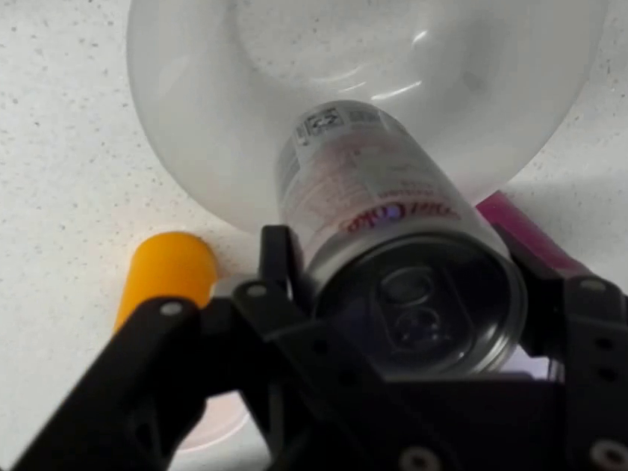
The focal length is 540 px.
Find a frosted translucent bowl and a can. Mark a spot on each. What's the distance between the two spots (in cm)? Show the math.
Frosted translucent bowl: pixel (436, 25), depth ≈ 30.8 cm
Can: pixel (413, 282), depth ≈ 13.7 cm
Offset across the image ≈ 13.0 cm
Depth offset = 30.8 - 13.7 = 17.1 cm
Distance = sqrt(offset across the image^2 + depth offset^2) = sqrt(13.0^2 + 17.1^2) = 21.5 cm
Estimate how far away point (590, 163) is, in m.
0.39
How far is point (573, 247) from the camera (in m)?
0.44
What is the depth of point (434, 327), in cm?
14.0
